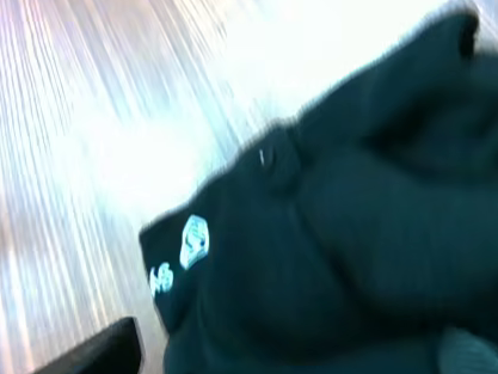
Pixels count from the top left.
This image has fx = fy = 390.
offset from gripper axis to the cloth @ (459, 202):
Right by 6.3 centimetres and up by 0.6 centimetres
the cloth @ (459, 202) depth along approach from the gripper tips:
6.7 centimetres
